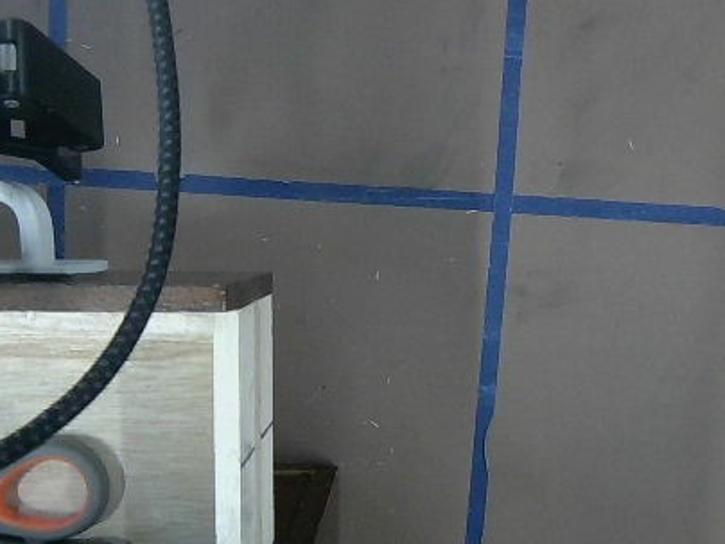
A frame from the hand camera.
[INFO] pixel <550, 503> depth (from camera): 0.46 metres
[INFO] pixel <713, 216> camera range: 0.44 metres
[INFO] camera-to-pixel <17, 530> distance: 0.34 metres
